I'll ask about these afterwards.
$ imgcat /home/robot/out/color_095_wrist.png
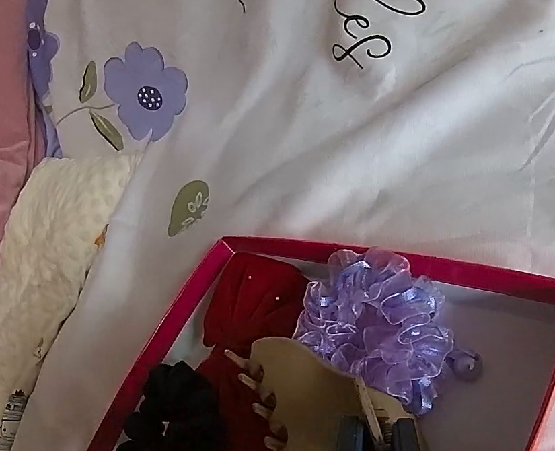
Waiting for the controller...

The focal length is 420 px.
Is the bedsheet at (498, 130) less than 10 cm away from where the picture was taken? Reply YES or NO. NO
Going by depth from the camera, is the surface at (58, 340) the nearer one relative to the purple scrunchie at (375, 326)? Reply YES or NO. NO
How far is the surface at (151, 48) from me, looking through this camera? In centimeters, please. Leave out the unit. 42.7
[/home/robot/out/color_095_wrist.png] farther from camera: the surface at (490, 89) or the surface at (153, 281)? surface at (153, 281)
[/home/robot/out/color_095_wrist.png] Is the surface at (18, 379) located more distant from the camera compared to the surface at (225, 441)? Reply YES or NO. YES
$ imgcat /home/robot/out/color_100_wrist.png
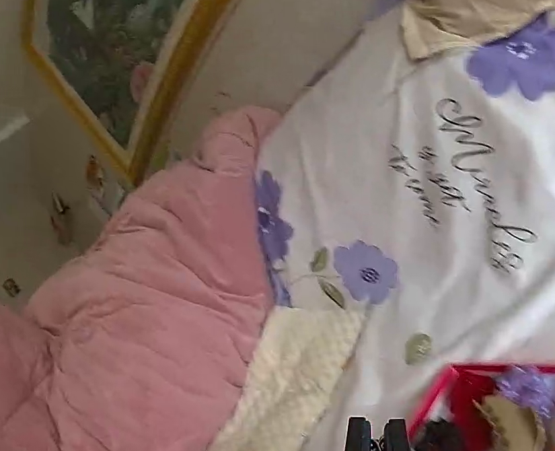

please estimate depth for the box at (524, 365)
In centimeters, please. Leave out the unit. 36.9
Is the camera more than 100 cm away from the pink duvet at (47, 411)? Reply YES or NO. NO
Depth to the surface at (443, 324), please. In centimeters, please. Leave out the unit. 56.4
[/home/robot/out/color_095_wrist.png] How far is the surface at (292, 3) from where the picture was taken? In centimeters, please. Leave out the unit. 30.5
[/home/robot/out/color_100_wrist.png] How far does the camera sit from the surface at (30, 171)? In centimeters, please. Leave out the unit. 276.6
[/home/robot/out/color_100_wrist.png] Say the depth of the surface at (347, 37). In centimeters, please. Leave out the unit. 80.5
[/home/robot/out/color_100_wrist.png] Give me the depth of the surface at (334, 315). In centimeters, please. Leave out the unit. 79.3
